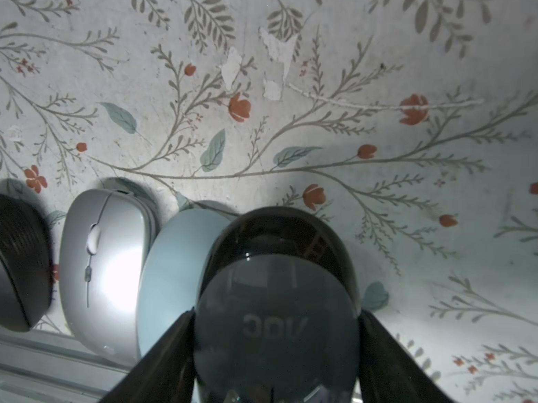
- To get the grey mouse at (109,233) onto the black mouse at (6,299), is the required image direction down or up?
= down
- Can you tell me whether moving the gripper 0.8 inches forward would leave its fingertips short of the grey mouse at (109,233)?
= Yes
- Which lateral direction increases the gripper's distance from the black mouse at (6,299)?
= right
